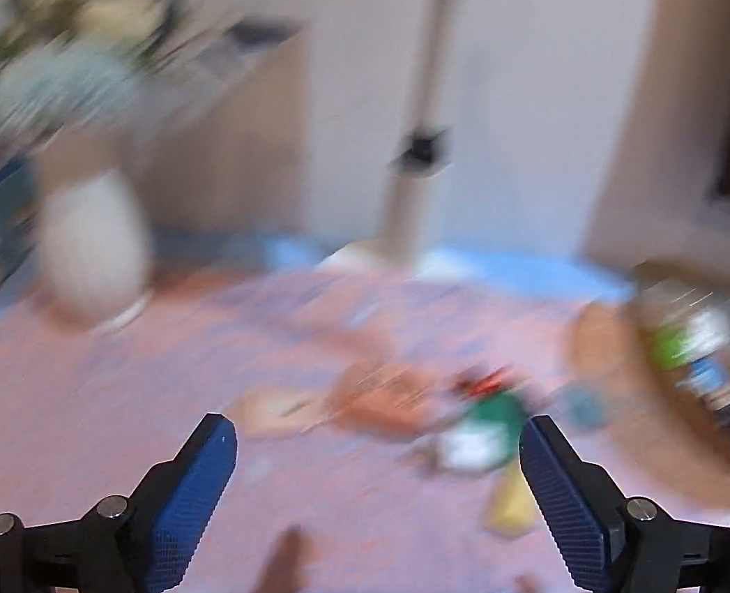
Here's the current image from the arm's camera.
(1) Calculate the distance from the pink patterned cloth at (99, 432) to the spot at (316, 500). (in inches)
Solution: 5.7 in
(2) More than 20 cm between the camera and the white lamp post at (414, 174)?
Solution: yes
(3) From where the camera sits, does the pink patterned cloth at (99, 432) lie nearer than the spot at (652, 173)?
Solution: yes
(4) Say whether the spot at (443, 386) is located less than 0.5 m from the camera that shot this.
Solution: yes
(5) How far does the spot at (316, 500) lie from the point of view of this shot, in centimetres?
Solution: 21.7 cm
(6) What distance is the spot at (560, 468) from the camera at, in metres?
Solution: 0.083 m
